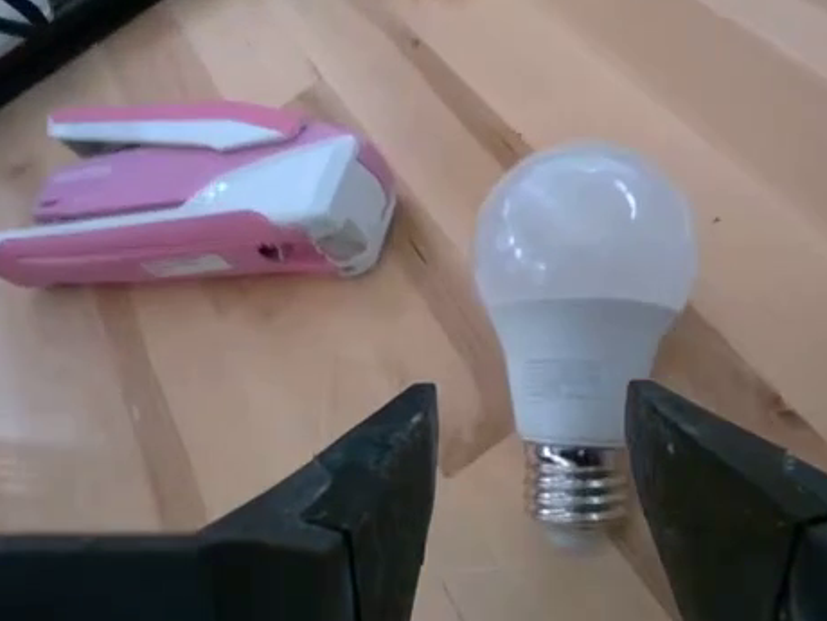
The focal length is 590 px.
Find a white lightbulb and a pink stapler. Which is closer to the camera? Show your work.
White lightbulb: pixel (585, 276), depth ≈ 13.2 cm
Pink stapler: pixel (198, 188), depth ≈ 20.3 cm
Compare the depths: 13.2 < 20.3
Closer: white lightbulb
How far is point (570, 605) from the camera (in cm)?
14.8
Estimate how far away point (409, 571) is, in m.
0.08
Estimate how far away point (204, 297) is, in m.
0.23
